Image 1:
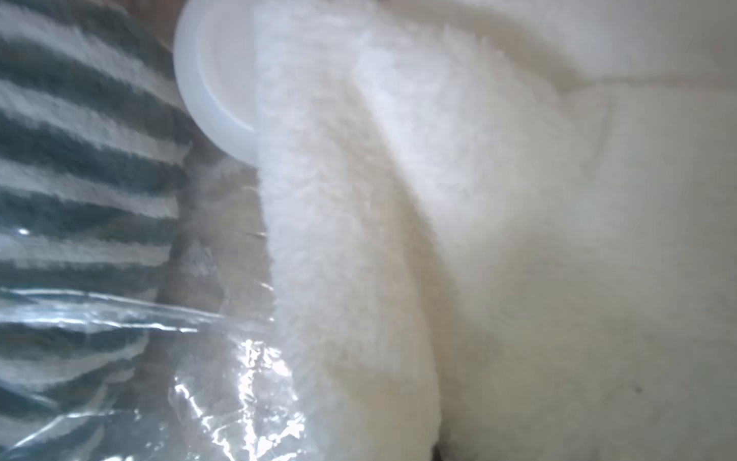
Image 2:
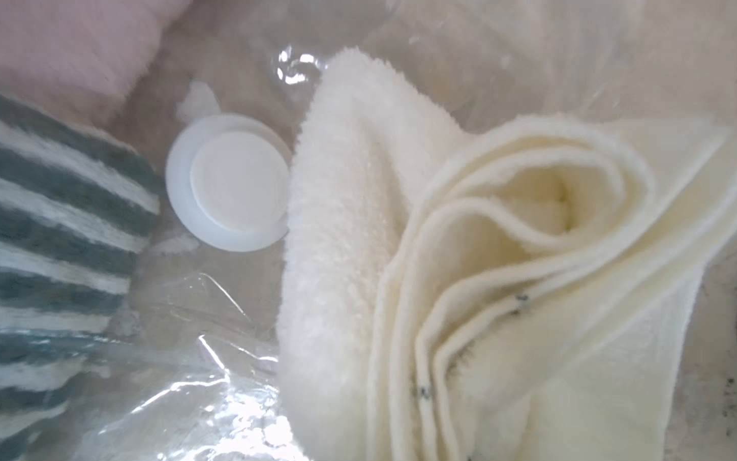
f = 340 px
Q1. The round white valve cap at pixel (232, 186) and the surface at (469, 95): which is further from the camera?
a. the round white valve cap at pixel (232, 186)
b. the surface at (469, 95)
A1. b.

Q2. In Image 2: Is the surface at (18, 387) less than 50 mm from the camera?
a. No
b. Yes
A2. a.

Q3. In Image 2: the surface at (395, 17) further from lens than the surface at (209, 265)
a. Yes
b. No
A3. a.

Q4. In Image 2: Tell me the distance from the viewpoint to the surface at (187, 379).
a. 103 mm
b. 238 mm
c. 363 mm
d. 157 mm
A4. d.

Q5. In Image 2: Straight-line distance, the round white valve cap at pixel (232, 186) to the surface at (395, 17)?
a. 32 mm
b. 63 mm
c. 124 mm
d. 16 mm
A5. c.

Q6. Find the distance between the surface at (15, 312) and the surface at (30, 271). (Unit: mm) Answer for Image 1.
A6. 10 mm

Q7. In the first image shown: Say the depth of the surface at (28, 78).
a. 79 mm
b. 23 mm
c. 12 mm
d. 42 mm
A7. a.

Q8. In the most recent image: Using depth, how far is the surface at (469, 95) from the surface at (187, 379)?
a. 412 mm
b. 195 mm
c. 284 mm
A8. b.

